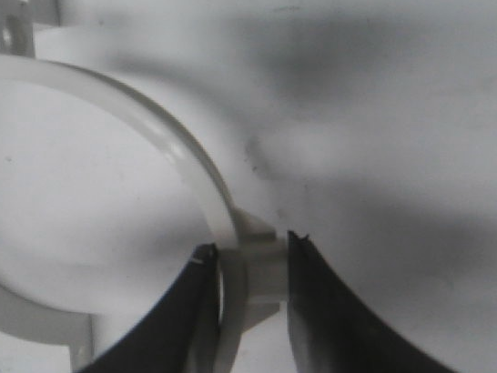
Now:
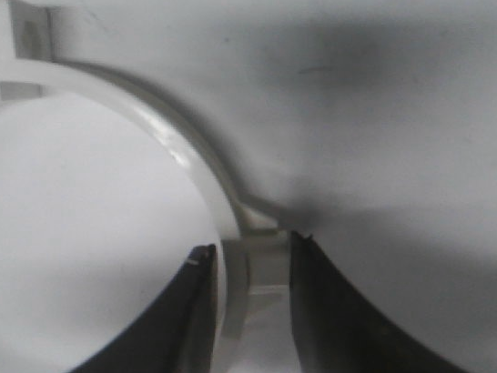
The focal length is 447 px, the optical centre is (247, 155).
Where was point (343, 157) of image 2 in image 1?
[310, 84]
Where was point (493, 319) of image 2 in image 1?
[430, 222]
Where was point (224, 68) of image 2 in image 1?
[211, 5]
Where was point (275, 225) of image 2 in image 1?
moved
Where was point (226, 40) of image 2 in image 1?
out of view
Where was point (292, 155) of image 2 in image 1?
[267, 81]
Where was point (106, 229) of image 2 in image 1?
[110, 142]
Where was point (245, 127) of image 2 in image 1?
[228, 57]
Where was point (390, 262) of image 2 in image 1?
[346, 173]
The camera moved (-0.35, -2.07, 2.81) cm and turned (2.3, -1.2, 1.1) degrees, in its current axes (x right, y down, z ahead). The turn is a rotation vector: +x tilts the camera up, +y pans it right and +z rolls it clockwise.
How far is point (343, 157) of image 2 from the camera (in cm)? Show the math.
Match in image 1: (310, 84)
Lens distortion: small
Without the rotation = (310, 84) rotated by (-2.3, 1.2, -1.1) degrees = (318, 101)
Disparity in y = 101 - 157 = -56 px
Pixels from centre = 101 - 155 = -54 px
Depth = (focal length * move down - pixels from centre * move ahead) / disparity = (447 * (-2.07) - (-54) * 2.81) / (-56) = (-925.29 - (-151.74)) / (-56) = -773.55 / (-56) = 13.8 cm
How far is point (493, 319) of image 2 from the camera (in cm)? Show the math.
Match in image 1: (430, 222)
Lens distortion: small
Without the rotation = (430, 222) rotated by (-2.3, 1.2, -1.1) degrees = (444, 237)
Disparity in y = 237 - 319 = -82 px
Pixels from centre = 237 - 155 = 82 px
Depth = (focal length * move down - pixels from centre * move ahead) / disparity = (447 * (-2.07) - 82 * 2.81) / (-82) = (-925.29 - 230.42) / (-82) = -1155.71 / (-82) = 14.1 cm
